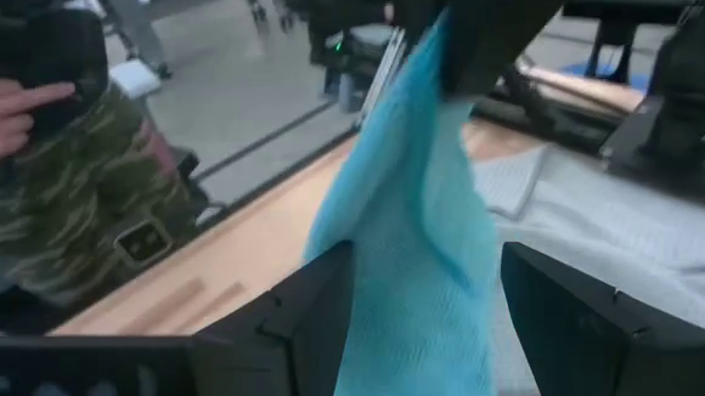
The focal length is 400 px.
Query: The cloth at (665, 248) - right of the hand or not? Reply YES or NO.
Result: YES
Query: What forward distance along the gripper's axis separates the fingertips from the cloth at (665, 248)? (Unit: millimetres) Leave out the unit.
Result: 212
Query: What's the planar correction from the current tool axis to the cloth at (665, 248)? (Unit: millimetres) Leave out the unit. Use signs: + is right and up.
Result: 234, -117
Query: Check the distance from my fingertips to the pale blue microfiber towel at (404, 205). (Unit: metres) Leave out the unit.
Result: 0.017
